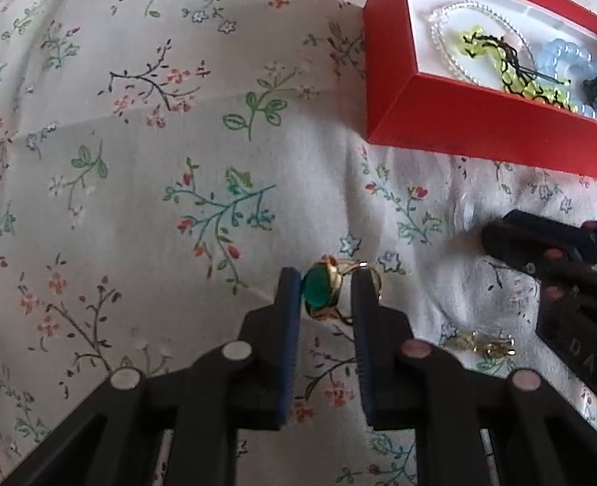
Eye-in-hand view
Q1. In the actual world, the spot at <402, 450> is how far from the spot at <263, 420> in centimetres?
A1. 9.2cm

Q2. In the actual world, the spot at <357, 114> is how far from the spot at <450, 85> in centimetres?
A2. 5.5cm

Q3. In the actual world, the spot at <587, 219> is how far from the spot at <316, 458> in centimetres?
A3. 19.5cm

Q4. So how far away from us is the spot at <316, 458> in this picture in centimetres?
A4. 13.1cm

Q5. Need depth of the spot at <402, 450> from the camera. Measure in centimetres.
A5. 13.3cm

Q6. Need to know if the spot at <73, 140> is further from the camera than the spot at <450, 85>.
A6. yes

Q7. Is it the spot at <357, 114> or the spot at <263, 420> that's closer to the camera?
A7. the spot at <263, 420>

